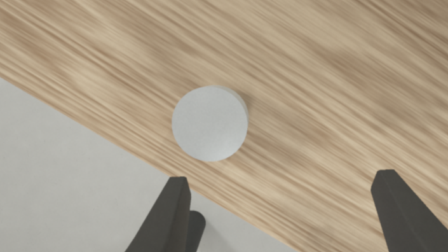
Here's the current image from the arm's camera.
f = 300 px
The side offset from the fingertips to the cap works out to 1 inch to the left.
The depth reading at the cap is 5 inches.
